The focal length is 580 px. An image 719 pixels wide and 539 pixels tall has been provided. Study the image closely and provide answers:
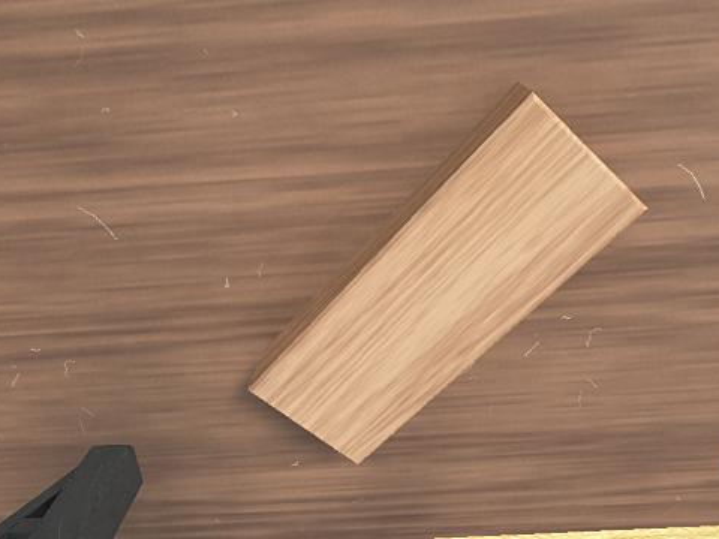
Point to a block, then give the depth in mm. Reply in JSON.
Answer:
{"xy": [445, 276], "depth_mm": 151}

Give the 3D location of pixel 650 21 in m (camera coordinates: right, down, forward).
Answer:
(0.074, -0.063, 0.143)

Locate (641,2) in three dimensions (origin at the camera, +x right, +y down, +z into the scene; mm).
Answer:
(71, -67, 141)

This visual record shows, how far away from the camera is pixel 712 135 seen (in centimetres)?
15.3

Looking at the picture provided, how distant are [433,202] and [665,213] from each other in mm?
73

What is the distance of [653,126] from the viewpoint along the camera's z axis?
0.153 metres

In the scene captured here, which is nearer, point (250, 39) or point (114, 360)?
point (250, 39)

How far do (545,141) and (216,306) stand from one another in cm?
11.2

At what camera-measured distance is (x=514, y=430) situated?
0.653 ft

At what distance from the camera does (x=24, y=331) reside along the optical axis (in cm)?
19.6

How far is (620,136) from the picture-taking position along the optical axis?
0.155 metres

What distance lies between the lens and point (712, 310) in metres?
0.175

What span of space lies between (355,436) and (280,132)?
0.300ft

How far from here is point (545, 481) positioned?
20.8 centimetres

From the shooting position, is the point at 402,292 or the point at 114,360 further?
the point at 114,360

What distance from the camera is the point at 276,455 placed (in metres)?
0.211

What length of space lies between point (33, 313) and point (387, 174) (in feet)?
0.401
